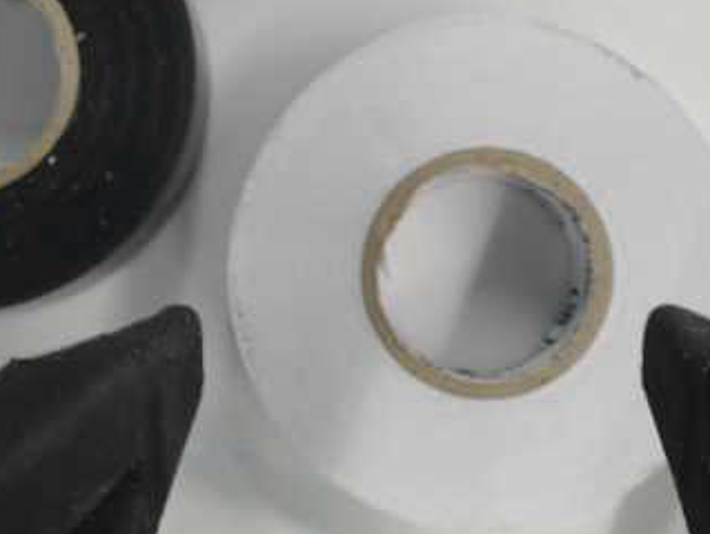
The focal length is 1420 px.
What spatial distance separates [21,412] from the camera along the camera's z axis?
4.85 inches

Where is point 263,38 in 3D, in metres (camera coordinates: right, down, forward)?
(-0.015, -0.036, 0.227)

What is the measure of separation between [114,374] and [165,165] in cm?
7.7

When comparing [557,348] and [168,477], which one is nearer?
[168,477]

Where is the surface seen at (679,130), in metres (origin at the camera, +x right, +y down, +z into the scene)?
(0.048, -0.020, 0.208)

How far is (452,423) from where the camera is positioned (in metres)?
0.21

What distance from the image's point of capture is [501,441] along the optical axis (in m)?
0.21

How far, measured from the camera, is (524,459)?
0.675 feet

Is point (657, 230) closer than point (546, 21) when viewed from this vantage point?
Yes

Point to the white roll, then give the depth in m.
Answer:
[488, 274], 0.218 m

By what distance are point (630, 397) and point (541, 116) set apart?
0.04 metres

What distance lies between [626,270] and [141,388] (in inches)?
3.49

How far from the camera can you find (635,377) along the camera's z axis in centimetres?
20.7

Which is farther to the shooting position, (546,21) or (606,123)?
(546,21)

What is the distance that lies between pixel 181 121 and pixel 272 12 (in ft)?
0.10

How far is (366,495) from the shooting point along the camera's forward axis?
0.20 m

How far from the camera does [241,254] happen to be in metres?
0.21

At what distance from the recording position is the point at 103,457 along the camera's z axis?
134 millimetres
